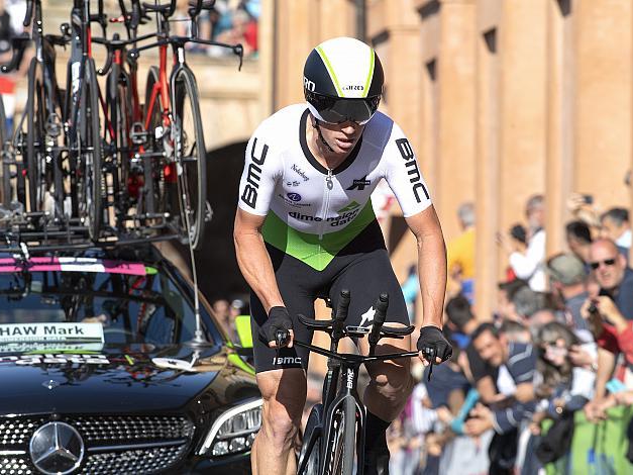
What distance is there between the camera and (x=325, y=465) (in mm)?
16438

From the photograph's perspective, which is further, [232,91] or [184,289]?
[232,91]

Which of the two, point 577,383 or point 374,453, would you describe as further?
point 577,383

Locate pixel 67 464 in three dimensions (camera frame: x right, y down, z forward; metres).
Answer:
(-1.16, 1.05, 18.48)

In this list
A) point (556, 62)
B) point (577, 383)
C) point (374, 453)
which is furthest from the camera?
point (556, 62)

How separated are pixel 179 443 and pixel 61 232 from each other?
13.2 feet

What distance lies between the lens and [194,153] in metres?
23.3

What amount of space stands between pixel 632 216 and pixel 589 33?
4312mm

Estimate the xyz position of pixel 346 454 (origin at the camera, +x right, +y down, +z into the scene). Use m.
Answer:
(0.12, 0.87, 16.03)

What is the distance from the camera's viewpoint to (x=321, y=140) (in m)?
16.8

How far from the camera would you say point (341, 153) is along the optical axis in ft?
55.0

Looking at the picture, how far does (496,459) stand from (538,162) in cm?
1362

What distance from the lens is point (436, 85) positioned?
166ft

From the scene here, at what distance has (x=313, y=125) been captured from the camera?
1686cm

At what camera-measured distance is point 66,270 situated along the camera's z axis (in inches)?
856

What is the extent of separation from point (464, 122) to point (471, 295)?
8462 mm

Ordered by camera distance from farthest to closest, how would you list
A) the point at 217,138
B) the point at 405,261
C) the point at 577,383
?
the point at 217,138 > the point at 405,261 > the point at 577,383

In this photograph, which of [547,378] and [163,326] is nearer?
[163,326]

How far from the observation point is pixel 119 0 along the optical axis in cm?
2595

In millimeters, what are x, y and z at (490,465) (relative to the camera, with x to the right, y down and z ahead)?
(1253, 1643, 28781)

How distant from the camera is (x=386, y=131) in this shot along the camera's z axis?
17188mm

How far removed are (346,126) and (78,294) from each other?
540 cm

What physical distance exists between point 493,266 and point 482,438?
1287cm
